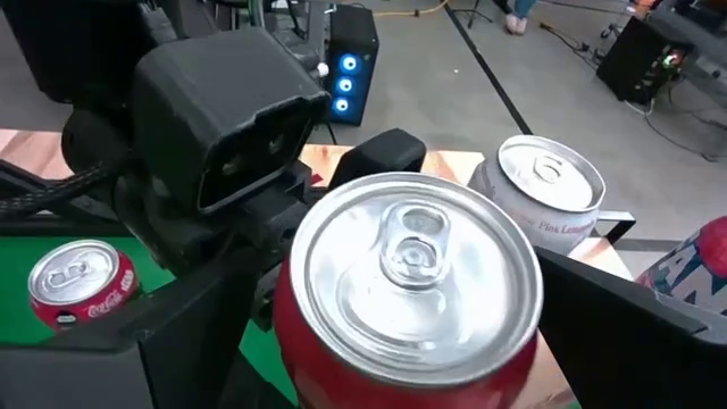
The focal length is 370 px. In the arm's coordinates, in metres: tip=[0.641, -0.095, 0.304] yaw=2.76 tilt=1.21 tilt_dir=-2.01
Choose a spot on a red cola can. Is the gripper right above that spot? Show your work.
Red cola can: at (410, 290)
Where the gripper would land: (397, 263)
Gap right in the picture ≈ -0.003 m
Gap up in the picture ≈ -0.023 m
Picture right, in the arm's axes = (cos(yaw), sin(yaw)) = (cos(2.76), sin(2.76)) = (-0.928, 0.372)
Picture up, in the arm's axes = (-sin(yaw), cos(yaw)) = (-0.372, -0.928)
Move = gap right · picture right + gap up · picture up = -0.003 · (-0.928, 0.372) + (-0.023) · (-0.372, -0.928) = (0.011, 0.020) m
Target = tip + move = (0.641, -0.095) + (0.011, 0.020) = (0.652, -0.075) m
Length of the move = √(0.011² + 0.020²) = 0.023 m
Lined up (within 0.02 m)? 0.023 ≥ 0.02, so no
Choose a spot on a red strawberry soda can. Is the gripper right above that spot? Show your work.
Red strawberry soda can: at (687, 276)
Where the gripper would land: (397, 263)
Gap right in the picture ≈ 0.172 m
Gap up in the picture ≈ 0.049 m (as if seen from straight overhead; perspective puts the point's pixel below the landing spot)
Picture right, in the arm's axes = (cos(yaw), sin(yaw)) = (cos(2.76), sin(2.76)) = (-0.928, 0.372)
Picture up, in the arm's axes = (-sin(yaw), cos(yaw)) = (-0.372, -0.928)
Move = gap right · picture right + gap up · picture up = 0.172 · (-0.928, 0.372) + 0.049 · (-0.372, -0.928) = (-0.178, 0.019) m
Target = tip + move = (0.641, -0.095) + (-0.178, 0.019) = (0.463, -0.076) m
Length of the move = √((-0.178)² + 0.019²) = 0.179 m
Lined up (within 0.02 m)? 0.179 ≥ 0.02, so no
